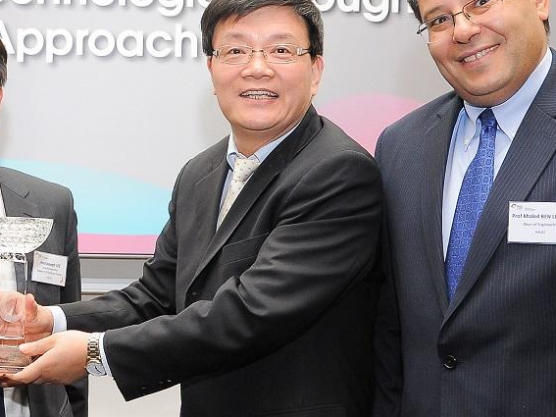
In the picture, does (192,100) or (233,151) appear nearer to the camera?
(233,151)

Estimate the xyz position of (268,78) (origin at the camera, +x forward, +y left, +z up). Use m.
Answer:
(2.03, 0.02, 0.25)

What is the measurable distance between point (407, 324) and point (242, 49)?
2.00ft

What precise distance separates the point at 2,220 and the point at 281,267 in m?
0.55

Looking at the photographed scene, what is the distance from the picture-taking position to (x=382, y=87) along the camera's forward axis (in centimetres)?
408

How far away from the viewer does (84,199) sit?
3.86 metres

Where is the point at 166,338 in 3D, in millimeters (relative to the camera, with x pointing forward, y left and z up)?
(1976, 210, -245)

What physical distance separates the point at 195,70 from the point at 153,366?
2135 mm

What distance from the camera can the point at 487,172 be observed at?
187cm

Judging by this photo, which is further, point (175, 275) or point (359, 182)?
point (175, 275)

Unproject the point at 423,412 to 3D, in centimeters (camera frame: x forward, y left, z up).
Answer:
(184, -24, -34)

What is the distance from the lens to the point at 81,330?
89.9 inches

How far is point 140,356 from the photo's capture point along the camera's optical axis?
2012 millimetres

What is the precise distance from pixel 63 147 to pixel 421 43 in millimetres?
1392

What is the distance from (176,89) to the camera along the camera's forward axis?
3.95 metres

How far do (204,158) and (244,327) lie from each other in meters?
0.51

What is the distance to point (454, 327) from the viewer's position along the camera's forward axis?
177cm

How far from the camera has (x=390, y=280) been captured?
2.01 metres

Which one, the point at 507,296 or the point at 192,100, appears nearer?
the point at 507,296

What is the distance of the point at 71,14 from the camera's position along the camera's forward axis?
3.85m

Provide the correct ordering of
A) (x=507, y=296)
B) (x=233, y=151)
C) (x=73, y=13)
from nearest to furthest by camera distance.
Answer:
(x=507, y=296)
(x=233, y=151)
(x=73, y=13)

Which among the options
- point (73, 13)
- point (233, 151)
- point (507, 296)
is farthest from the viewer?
point (73, 13)

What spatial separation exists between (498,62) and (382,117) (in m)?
2.23
